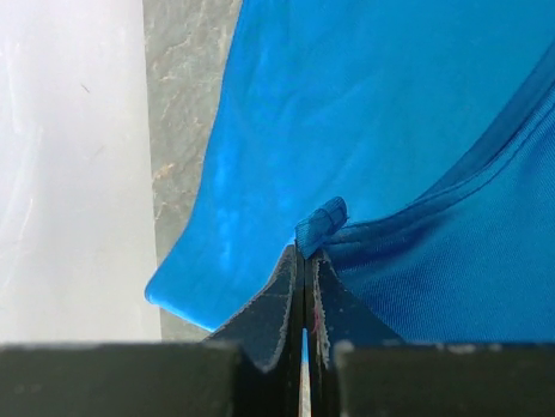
Tell me how far into the scene the spot at pixel x=207, y=62 sits, measured from the camera.
(1) 0.346m
(2) 0.598m
(1)
the depth at the spot at pixel x=459, y=118?
(1) 0.112m
(2) 0.157m
(2)
How much distance lies between the spot at pixel x=468, y=264 and the spot at pixel x=534, y=193, point to point?
(1) 0.032m
(2) 0.054m
(3) 0.093m
(1)
Is the spot at pixel x=384, y=330 out past 0.2m from the camera?
(1) No
(2) Yes
(1)
Estimate, in the real 3D scene, the distance from the spot at pixel x=139, y=94 to the spot at pixel x=207, y=62.
(1) 0.085m
(2) 0.185m
(2)
